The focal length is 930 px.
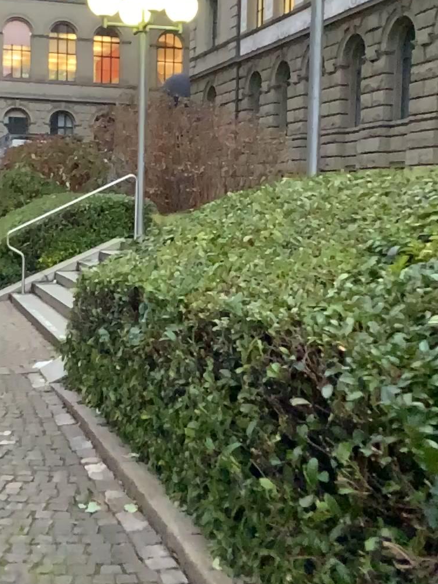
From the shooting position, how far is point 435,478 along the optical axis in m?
2.47

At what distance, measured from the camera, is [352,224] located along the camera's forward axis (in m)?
4.29

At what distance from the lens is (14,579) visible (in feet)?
11.7

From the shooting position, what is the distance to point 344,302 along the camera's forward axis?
3.35m

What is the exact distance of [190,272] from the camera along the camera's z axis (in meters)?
4.85

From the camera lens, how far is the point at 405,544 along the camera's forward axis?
2545 millimetres

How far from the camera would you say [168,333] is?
4.47 m

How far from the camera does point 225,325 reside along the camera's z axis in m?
3.92

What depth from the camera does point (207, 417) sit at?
3.75 m
